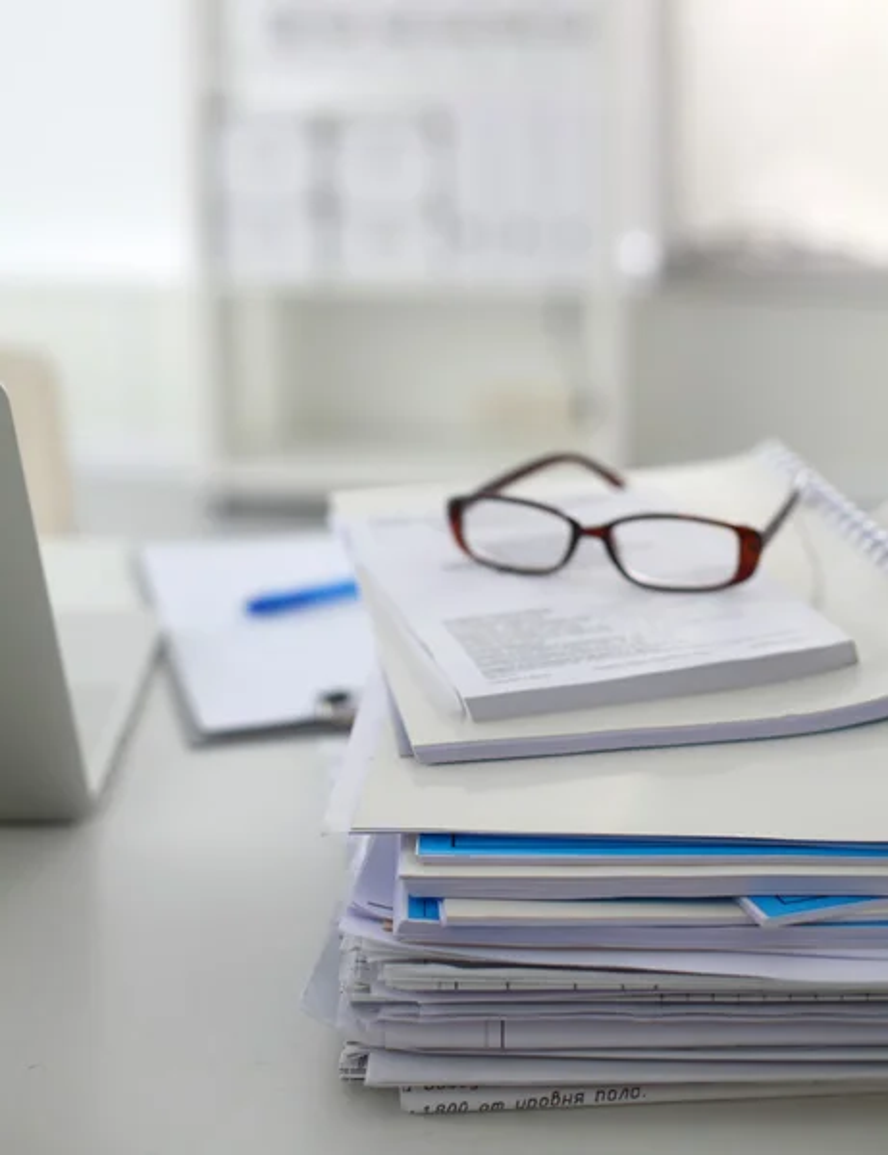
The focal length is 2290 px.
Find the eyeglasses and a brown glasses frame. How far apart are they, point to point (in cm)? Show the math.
Eyeglasses: at (621, 538), depth ~ 110.2 cm
Brown glasses frame: at (609, 530), depth ~ 105.9 cm
Gap in the image plane ~ 0.9 cm
Depth gap = 110.2 - 105.9 = 4.3 cm
Total distance = sqrt(gap in the image plane**2 + depth gap**2) = sqrt(0.9**2 + 4.3**2) = 4.4 cm
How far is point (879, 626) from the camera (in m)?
0.988
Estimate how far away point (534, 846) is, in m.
0.847
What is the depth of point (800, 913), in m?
0.832
